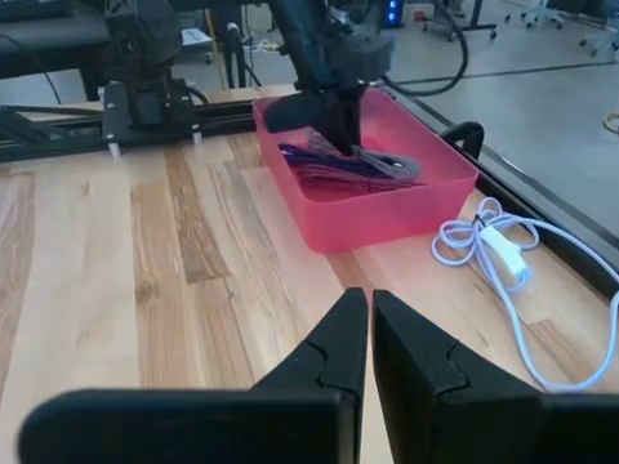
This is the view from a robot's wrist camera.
Could you estimate how far point (x=516, y=30) is from the camera? Report lengths in centimeters.

It's 500.3 centimetres away.

How far does the camera sit from the pink bin at pixel (x=366, y=199)? Report lengths in centimeters.

37.4 centimetres, roughly.

what is distance of point (x=285, y=116) to the camera
Report lengths in centimeters.

Around 44.4 centimetres.

